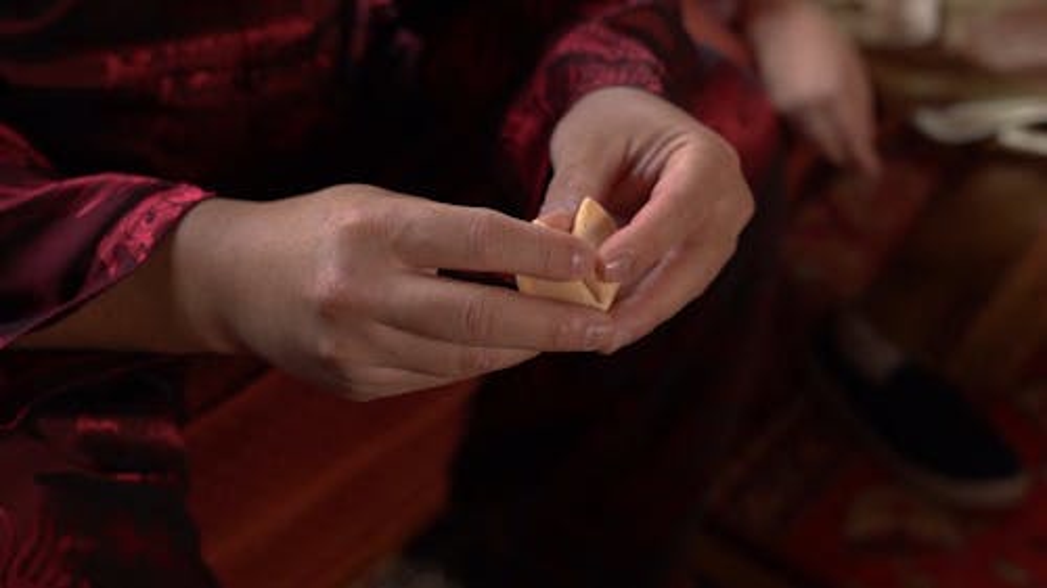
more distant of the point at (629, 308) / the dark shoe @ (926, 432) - The dark shoe @ (926, 432)
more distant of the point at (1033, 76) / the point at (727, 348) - The point at (1033, 76)
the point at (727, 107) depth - 104.4 cm
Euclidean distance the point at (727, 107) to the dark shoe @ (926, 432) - 52.2 cm
